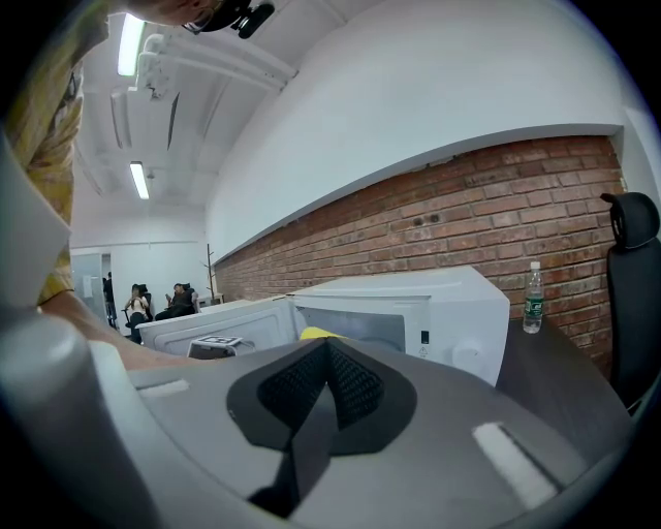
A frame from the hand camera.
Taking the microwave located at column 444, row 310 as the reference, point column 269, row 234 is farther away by 48 inches.
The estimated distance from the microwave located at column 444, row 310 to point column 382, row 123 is 30 inches.
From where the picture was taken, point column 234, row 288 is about 89 inches away.
